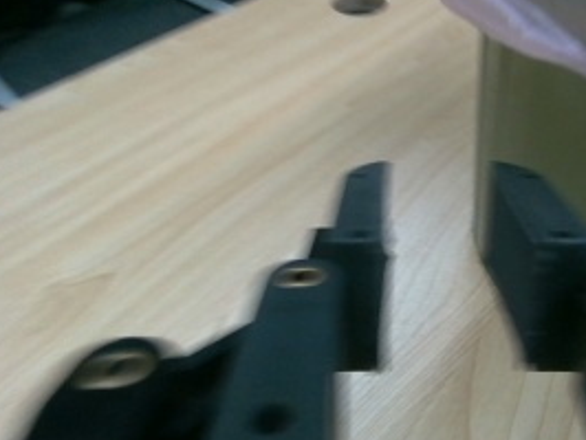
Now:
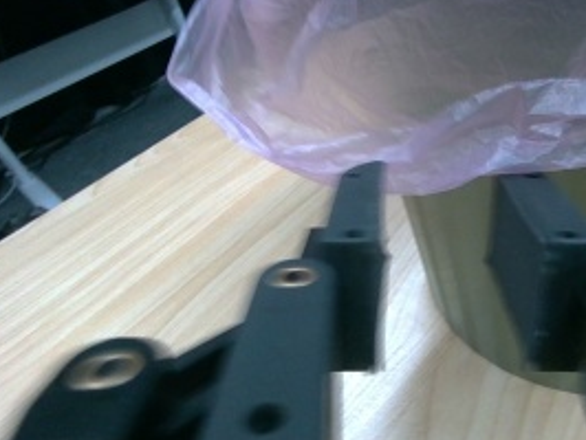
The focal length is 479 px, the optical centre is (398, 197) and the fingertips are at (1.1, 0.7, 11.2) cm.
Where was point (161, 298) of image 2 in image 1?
[155, 221]
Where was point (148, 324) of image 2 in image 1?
[139, 250]
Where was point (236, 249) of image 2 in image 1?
[245, 177]
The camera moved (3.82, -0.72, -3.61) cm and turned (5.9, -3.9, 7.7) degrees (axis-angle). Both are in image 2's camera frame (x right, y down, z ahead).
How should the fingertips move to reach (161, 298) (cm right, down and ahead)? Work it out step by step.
Match in image 1: (155, 221)
Lens distortion: small
With the camera's turn undone = (155, 221) rotated by (-5.9, 3.9, -7.7) degrees = (200, 299)
Shift in x = 200 - 161 = 39 px
Pixels from centre = 200 - 398 = -198 px
Depth = (focal length * move right - pixels from centre * move ahead) / shift = (479 * 3.82 - (-198) * (-3.61)) / 39 = (1829.78 - 714.78) / 39 = 1115 / 39 = 28.6 cm
Right of the camera = (x - centre x) * depth / focal length = (161 - 398) * 28.6 / 479 = -14.2 cm
Down from the camera = (y - centre y) * depth / focal length = (298 - 197) * 28.6 / 479 = 6.0 cm
From the fingertips = (right, down, depth) - fingertips = (-14.2, 6.0, 28.6) - (1.1, 0.7, 11.2) = (-15.3, 5.3, 17.4) cm
Between the fingers? no
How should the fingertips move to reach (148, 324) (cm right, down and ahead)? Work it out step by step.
Match in image 1: (139, 250)
Lens distortion: small
With the camera's turn undone = (139, 250) rotated by (-5.9, 3.9, -7.7) degrees = (187, 330)
Shift in x = 187 - 148 = 39 px
Pixels from centre = 187 - 398 = -211 px
Depth = (focal length * move right - pixels from centre * move ahead) / shift = (479 * 3.82 - (-211) * (-3.61)) / 39 = (1829.78 - 761.71) / 39 = 1068.07 / 39 = 27.4 cm
Right of the camera ~ -14.4 cm
Down from the camera ~ 7.4 cm
From the fingertips = (right, down, depth) - fingertips = (-14.4, 7.4, 27.4) - (1.1, 0.7, 11.2) = (-15.5, 6.7, 16.2) cm
Between the fingers? no
